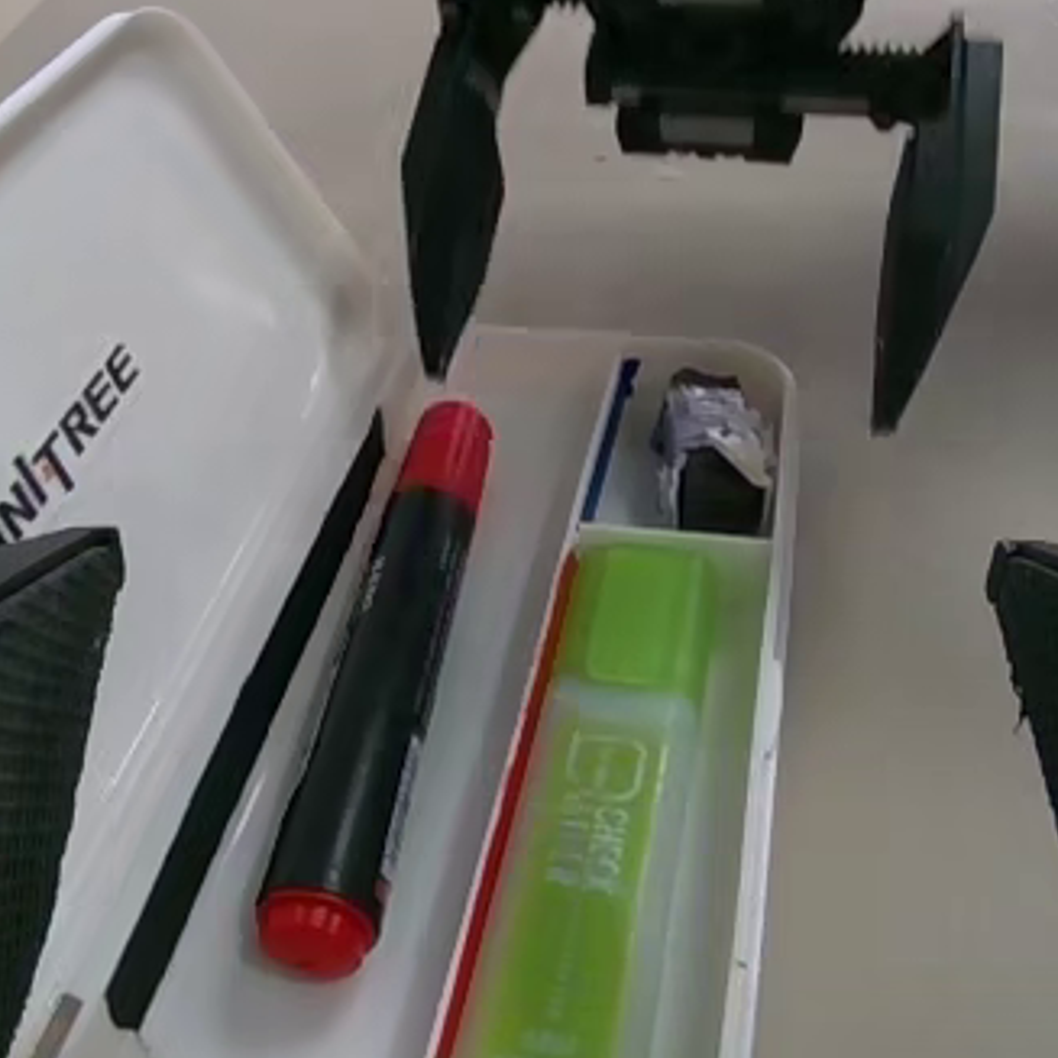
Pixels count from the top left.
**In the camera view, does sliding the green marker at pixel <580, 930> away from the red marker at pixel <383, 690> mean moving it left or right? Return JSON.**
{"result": "right"}

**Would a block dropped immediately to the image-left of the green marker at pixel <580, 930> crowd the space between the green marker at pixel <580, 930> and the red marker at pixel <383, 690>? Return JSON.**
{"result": "yes"}

